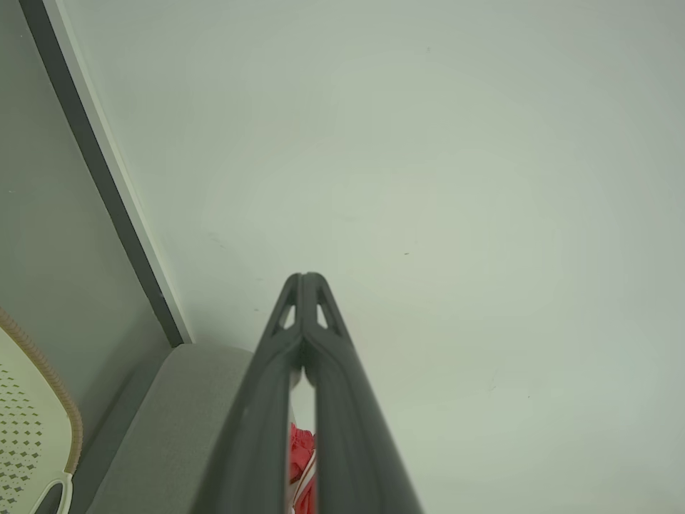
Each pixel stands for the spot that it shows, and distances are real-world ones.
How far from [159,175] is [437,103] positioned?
0.492 meters

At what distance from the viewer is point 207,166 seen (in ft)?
1.971

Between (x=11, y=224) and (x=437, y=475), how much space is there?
48.93 inches

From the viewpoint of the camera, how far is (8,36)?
463 mm

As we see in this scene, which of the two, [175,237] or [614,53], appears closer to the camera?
[614,53]

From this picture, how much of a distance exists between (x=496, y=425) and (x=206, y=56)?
1056 millimetres

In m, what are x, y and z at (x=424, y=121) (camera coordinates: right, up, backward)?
(0.133, 0.220, -0.591)

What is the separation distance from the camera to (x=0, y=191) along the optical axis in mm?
446

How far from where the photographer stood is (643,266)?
0.683 metres

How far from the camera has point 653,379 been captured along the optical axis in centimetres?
80.2

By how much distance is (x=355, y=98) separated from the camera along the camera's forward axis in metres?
0.566

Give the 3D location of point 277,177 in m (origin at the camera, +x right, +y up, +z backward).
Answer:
(-0.115, 0.143, -0.621)

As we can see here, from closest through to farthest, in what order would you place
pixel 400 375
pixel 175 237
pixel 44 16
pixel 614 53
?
pixel 44 16
pixel 614 53
pixel 175 237
pixel 400 375

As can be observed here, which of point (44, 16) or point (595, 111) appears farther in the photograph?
point (595, 111)

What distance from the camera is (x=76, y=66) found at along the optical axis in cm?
50.2

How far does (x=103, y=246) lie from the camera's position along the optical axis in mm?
662

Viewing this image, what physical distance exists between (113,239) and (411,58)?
2.186 feet

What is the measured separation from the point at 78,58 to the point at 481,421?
116.4 centimetres

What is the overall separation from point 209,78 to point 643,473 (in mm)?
1296

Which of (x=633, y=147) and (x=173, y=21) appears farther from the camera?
(x=633, y=147)

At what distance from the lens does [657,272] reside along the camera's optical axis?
2.245 ft

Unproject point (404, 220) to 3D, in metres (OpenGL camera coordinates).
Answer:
(0.117, 0.067, -0.678)

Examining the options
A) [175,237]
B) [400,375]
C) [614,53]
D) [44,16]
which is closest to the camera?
[44,16]
